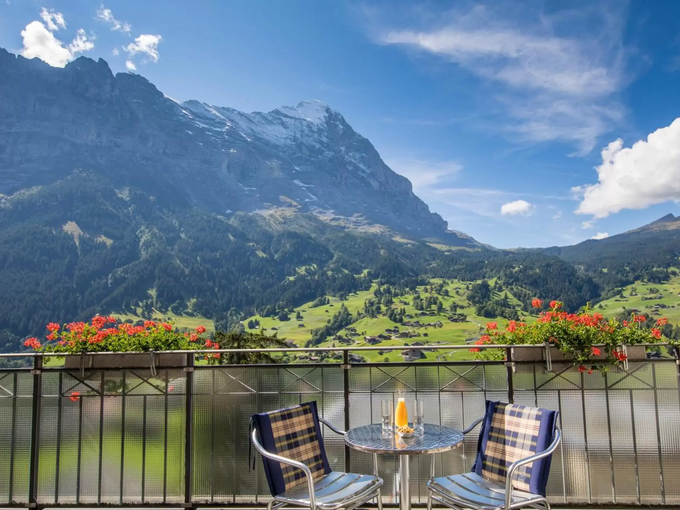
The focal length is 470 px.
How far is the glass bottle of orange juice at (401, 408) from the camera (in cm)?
314.1
